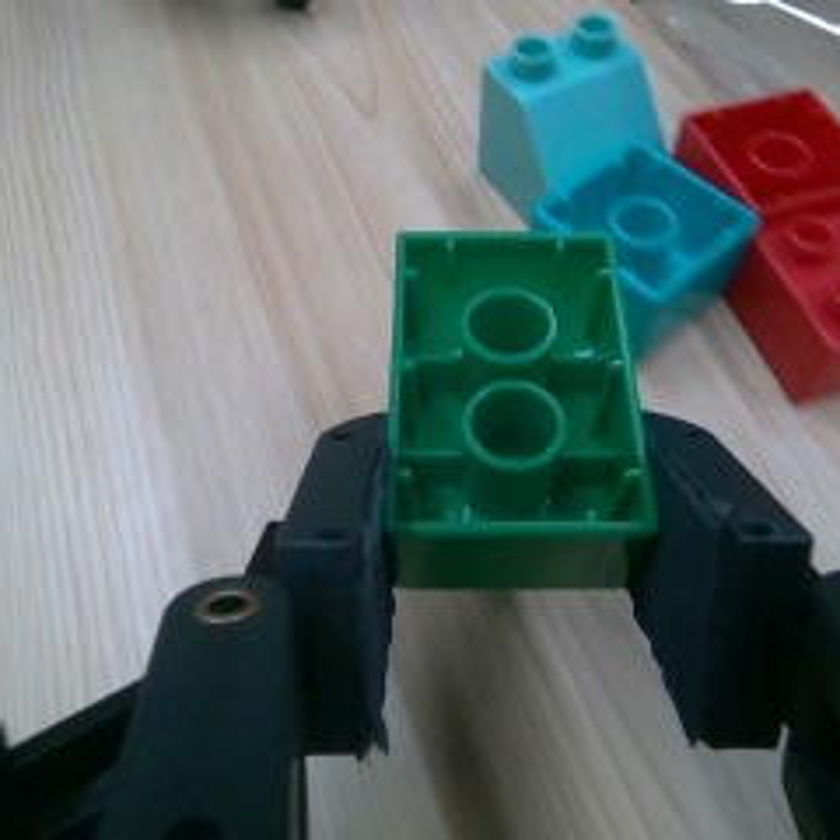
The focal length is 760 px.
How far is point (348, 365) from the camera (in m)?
0.156
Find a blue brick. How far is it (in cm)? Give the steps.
Pixel: (568, 103)
Opposite edges: (479, 152), (641, 63)
Size in pixels = sqrt((641 - 479)^2 + (152 - 63)^2) = 185 px
Actual size ≈ 4.0 cm
Distance = focal length * actual size / size in pixels = 760 * 4.0 / 185 = 16.4 cm
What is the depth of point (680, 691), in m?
0.079
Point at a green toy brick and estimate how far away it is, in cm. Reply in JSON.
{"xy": [516, 495], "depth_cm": 8.8}
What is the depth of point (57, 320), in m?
0.163
